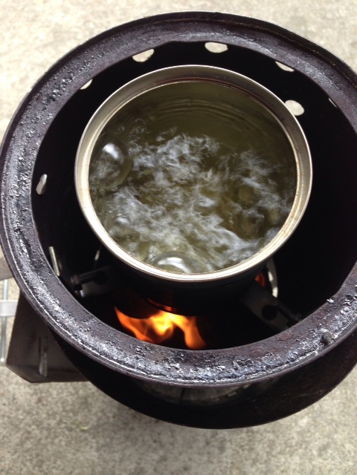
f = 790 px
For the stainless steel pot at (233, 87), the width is 12.5 centimetres.
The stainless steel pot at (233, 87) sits 43.5 centimetres from the camera.
